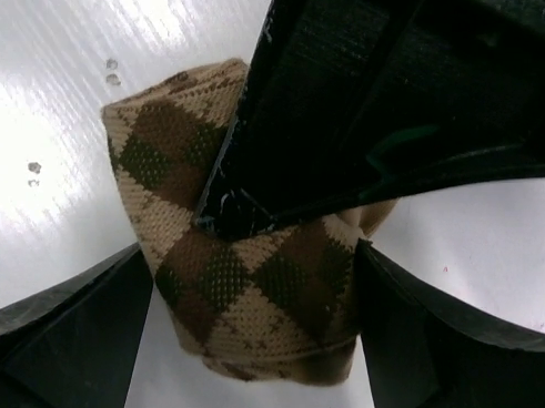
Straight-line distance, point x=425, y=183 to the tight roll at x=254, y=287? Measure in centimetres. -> approx 5.2 centimetres
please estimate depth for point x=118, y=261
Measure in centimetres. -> Estimated at 12.2 centimetres.
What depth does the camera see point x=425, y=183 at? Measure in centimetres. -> The camera is 9.6 centimetres from point x=425, y=183.
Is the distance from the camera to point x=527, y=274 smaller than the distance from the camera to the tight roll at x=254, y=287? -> nope
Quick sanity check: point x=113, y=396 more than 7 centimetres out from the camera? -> yep
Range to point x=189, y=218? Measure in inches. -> Maybe 4.8 inches.
